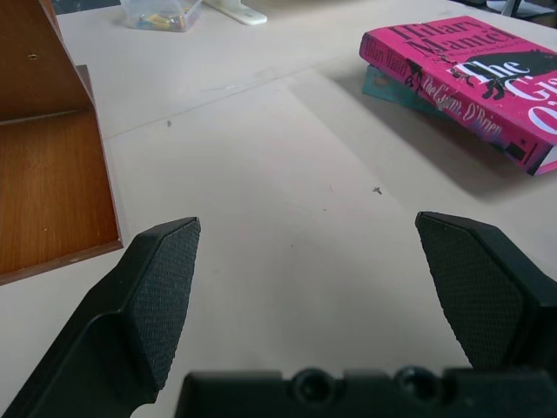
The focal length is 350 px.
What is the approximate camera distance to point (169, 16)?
19.06 inches

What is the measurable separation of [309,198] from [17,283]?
0.197 metres

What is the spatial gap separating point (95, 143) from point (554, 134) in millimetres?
357

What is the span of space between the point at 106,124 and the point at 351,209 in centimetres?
23.9

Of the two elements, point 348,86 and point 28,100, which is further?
point 348,86

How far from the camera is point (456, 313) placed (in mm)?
81

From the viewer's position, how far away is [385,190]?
27.3 centimetres

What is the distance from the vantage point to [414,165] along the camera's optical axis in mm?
298

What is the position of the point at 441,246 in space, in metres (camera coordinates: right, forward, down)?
(0.043, 0.090, 0.009)

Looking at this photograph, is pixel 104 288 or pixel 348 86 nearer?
pixel 104 288

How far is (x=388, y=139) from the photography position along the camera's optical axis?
32.3 centimetres

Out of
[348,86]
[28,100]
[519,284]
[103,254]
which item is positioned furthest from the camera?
[348,86]

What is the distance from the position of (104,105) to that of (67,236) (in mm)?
171

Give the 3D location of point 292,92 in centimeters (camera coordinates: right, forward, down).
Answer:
(1.7, 37.5, -12.8)

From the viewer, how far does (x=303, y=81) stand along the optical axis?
15.54 inches

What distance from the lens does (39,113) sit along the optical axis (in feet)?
1.032

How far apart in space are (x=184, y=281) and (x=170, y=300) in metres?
0.012

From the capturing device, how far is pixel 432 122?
34.9cm

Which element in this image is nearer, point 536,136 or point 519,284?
point 519,284

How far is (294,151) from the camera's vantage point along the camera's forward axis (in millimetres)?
302

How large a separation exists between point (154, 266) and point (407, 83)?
326mm

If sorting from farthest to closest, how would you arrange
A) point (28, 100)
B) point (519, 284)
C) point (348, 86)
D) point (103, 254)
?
point (348, 86) → point (28, 100) → point (103, 254) → point (519, 284)

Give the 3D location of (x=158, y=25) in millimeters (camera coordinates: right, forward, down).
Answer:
(-169, 489, -265)
